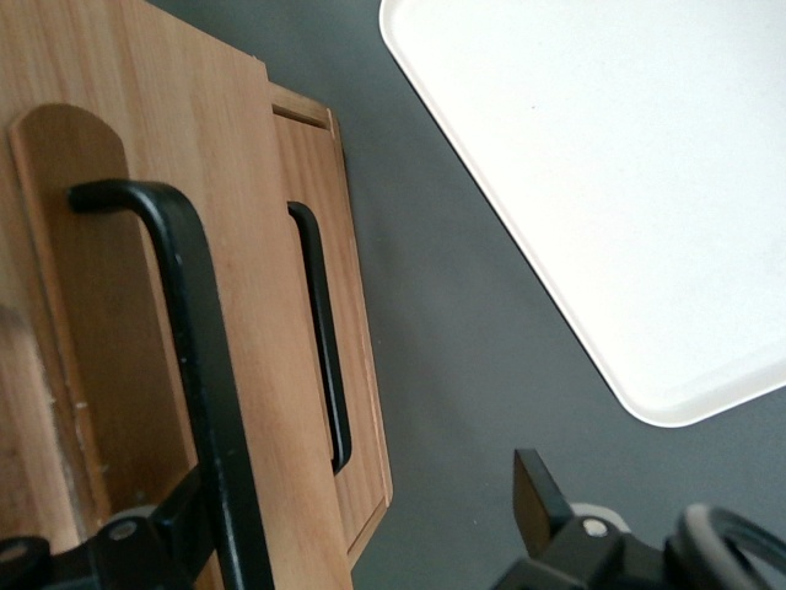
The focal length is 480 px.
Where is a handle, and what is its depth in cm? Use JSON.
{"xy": [301, 214], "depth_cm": 27.0}
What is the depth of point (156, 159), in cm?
16.2
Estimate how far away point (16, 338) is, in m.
0.118
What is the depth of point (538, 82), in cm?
33.1
